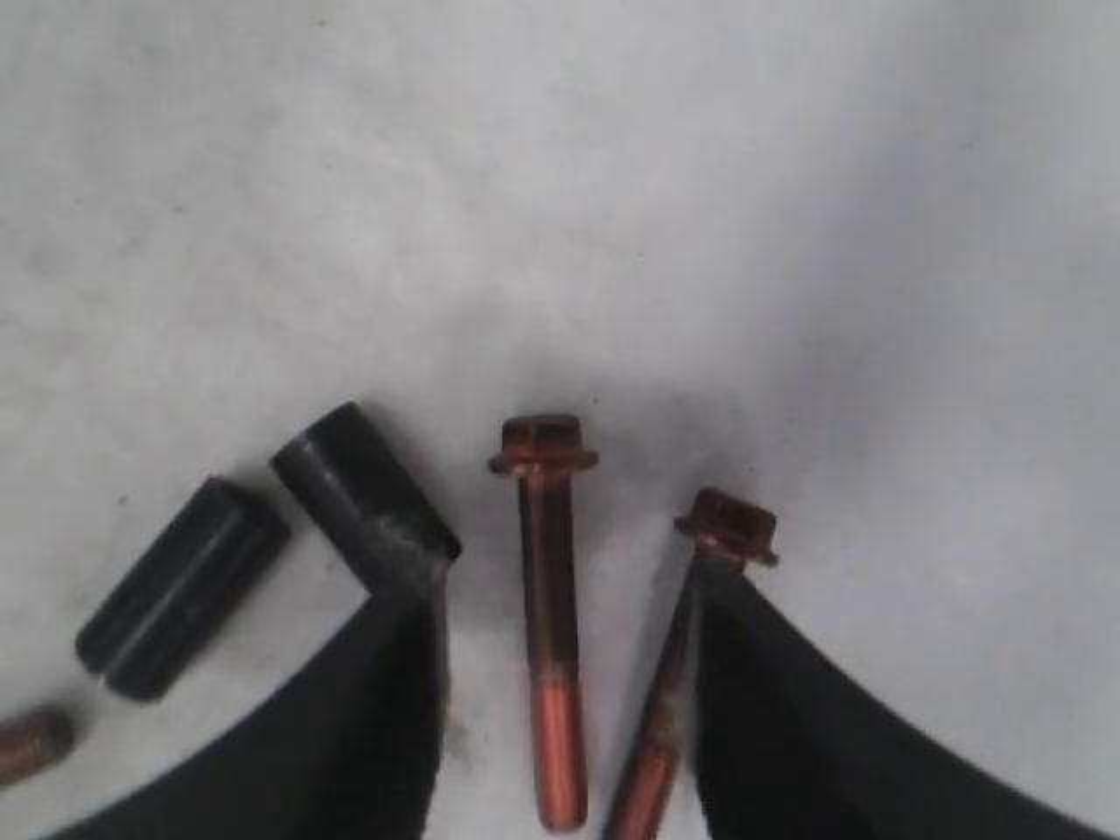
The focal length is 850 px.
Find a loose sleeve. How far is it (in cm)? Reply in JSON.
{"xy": [354, 478], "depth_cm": 15.0}
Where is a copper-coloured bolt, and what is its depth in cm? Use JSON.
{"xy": [546, 525], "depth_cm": 15.8}
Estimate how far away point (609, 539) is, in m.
0.171
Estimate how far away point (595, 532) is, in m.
0.171
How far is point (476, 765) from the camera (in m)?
0.165
